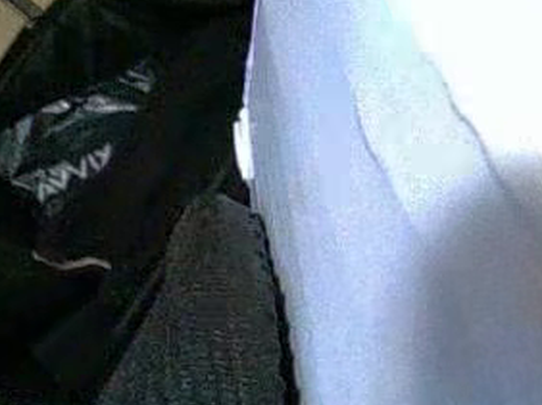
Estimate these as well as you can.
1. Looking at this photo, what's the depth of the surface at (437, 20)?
approximately 6.5 cm
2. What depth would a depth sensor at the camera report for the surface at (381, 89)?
approximately 6.8 cm
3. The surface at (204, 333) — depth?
approximately 6.8 cm
